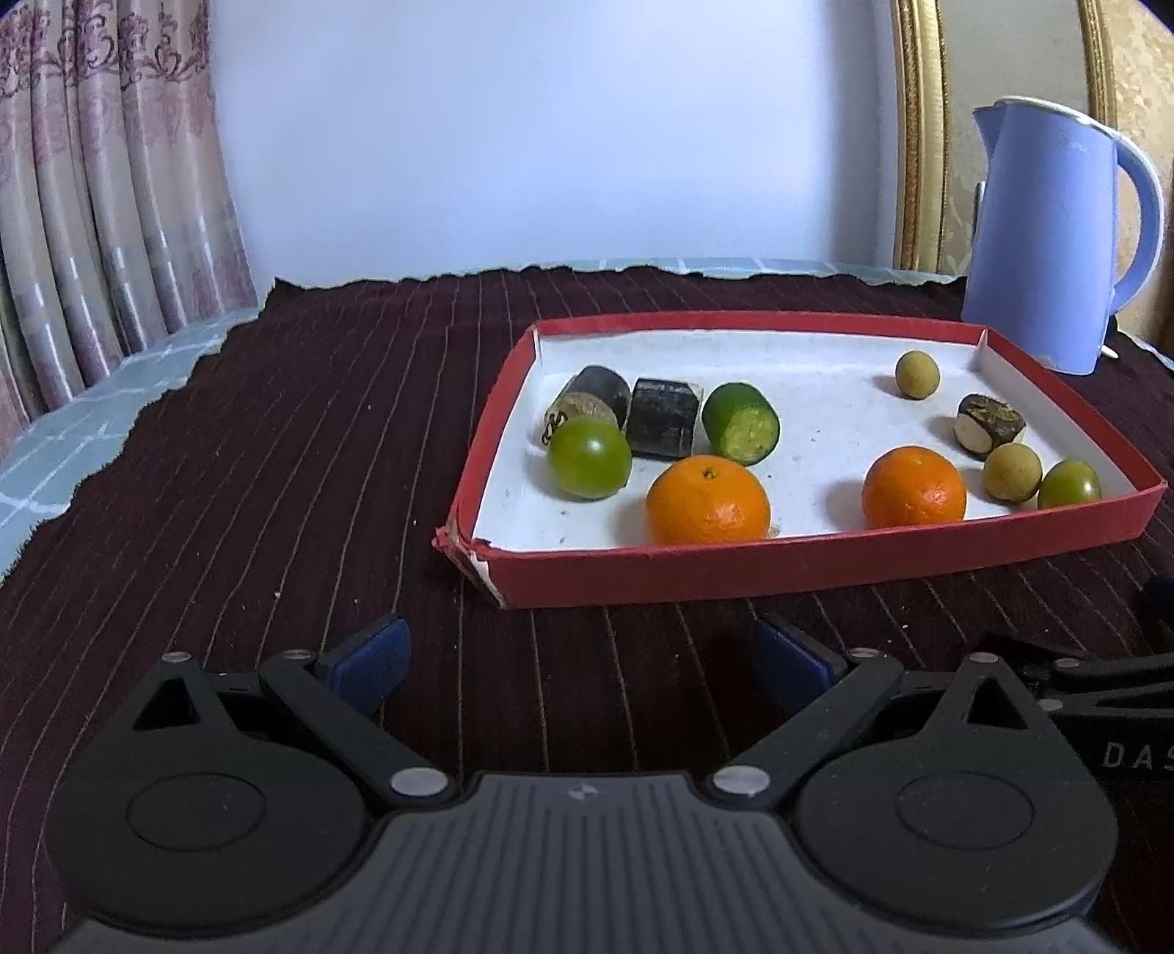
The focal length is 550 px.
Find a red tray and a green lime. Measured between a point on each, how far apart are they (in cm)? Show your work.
Red tray: at (817, 551), depth ~ 15.9 cm
Green lime: at (588, 455), depth ~ 21.5 cm
Difference across the image ~ 7.8 cm
Depth difference = 21.5 - 15.9 = 5.6 cm
Distance = sqrt(difference across the image**2 + depth difference**2) = sqrt(7.8**2 + 5.6**2) = 9.6 cm
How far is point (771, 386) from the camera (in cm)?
30.1
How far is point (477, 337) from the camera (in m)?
0.404
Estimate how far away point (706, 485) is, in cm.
17.9
